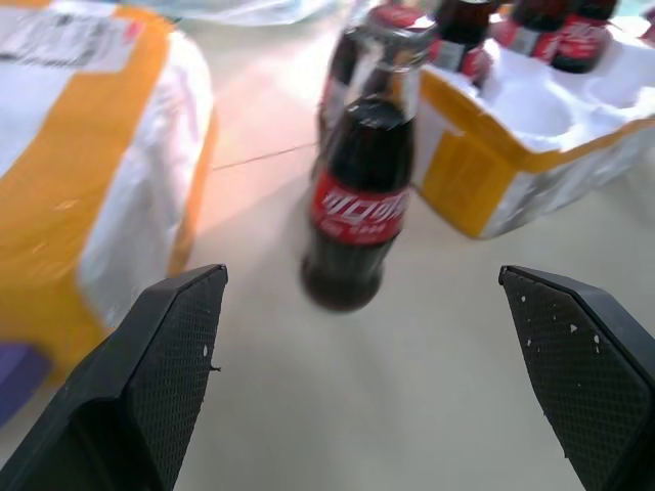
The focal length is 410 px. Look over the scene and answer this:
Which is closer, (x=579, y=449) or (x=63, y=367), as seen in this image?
(x=579, y=449)

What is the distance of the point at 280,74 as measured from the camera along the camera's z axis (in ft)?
1.45

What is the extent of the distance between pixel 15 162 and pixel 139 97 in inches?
2.75

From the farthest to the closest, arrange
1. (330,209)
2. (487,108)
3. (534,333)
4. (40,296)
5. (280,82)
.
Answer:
(280,82)
(487,108)
(330,209)
(40,296)
(534,333)

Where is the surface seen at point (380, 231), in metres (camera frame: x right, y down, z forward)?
(0.026, -0.008, 0.202)

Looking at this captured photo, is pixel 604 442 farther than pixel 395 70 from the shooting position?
No

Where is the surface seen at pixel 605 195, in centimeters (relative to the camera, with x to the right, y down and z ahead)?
(25.9, -4.8, 37.1)

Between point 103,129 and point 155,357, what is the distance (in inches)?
7.04

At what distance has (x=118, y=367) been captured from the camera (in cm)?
5.9

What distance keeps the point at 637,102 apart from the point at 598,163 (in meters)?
0.05

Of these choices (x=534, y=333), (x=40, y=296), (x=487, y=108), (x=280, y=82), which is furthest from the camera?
(x=280, y=82)

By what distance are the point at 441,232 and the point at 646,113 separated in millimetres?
170

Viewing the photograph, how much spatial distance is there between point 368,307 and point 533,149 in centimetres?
14.1

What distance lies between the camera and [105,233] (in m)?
0.17

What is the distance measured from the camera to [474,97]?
0.26 meters

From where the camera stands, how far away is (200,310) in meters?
0.09

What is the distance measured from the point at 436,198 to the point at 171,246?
203mm

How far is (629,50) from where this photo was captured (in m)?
0.36

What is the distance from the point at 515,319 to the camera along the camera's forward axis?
9.8 cm

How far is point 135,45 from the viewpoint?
0.834 feet

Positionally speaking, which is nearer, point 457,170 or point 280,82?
point 457,170

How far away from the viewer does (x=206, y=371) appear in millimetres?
88

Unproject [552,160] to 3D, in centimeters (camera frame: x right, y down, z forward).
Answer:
(13.9, -5.4, 24.8)
